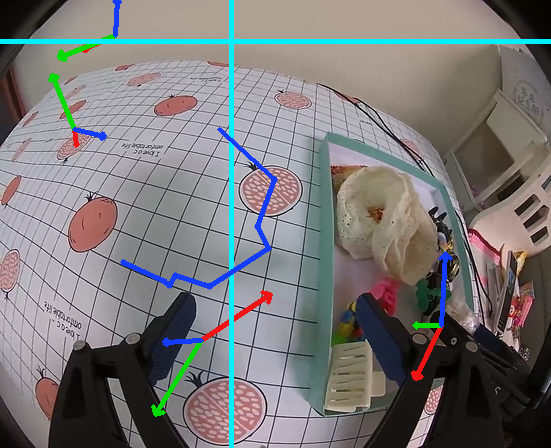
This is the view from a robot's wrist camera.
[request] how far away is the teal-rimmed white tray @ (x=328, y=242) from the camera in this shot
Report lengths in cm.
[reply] 17.8
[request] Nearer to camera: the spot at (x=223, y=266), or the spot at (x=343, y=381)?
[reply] spot at (x=343, y=381)
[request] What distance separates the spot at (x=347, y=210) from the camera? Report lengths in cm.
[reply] 17.7
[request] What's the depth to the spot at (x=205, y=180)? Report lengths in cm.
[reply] 20.7
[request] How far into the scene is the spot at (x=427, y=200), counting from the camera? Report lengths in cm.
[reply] 27.5
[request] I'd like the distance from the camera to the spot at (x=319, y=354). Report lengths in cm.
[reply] 14.5
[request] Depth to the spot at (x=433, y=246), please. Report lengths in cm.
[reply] 16.6
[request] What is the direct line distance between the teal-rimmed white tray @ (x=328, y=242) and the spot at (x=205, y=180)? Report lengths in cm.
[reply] 13.7
